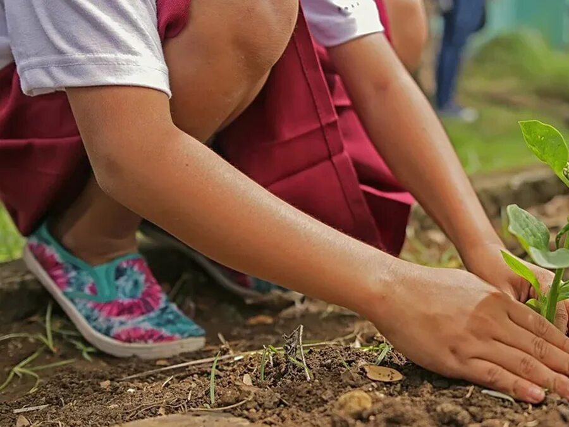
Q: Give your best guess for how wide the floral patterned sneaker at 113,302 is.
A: 92 mm.
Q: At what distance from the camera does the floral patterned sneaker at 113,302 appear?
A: 1199 mm.
